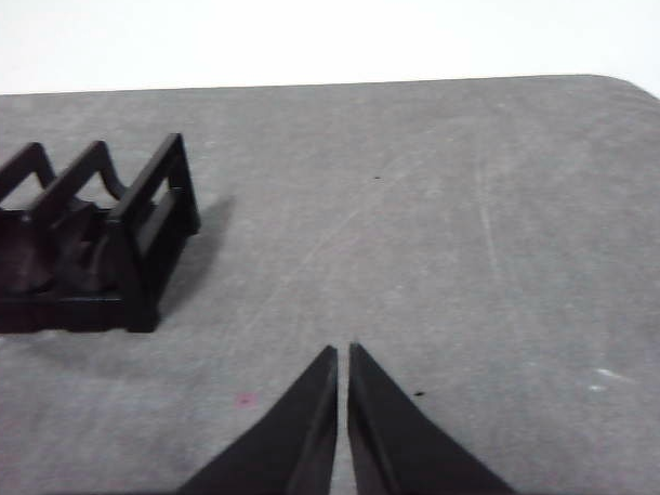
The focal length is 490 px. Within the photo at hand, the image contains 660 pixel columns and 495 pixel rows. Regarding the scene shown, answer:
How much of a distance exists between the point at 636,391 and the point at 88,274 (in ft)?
1.012

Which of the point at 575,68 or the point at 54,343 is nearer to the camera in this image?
the point at 54,343

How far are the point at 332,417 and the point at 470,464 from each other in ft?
0.124

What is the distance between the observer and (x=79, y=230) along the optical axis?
1.090 ft

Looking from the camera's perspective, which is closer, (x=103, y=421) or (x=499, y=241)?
(x=103, y=421)

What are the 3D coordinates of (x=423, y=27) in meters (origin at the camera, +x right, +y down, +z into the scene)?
(0.124, -0.292, 0.646)

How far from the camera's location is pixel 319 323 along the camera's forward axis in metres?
0.295

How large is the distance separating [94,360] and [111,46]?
52.6cm

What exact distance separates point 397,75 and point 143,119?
0.341 metres

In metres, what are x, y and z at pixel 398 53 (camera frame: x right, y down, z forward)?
(0.094, -0.265, 0.664)

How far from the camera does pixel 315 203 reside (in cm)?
41.3

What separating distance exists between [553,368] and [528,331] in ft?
0.092

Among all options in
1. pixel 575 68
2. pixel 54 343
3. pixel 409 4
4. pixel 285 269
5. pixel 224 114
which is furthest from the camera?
pixel 575 68

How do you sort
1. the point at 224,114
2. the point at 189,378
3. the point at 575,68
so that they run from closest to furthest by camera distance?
the point at 189,378 < the point at 224,114 < the point at 575,68

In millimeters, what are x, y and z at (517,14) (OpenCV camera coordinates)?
(247, -306, 637)

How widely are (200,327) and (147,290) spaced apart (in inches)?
1.48

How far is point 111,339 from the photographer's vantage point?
0.290 metres

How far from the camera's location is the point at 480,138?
51.9 centimetres

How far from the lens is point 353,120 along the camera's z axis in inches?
22.32

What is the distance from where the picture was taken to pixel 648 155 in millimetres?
473

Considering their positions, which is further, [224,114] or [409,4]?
[409,4]

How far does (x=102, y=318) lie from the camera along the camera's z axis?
29.2 cm

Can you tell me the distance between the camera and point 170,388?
0.850 ft
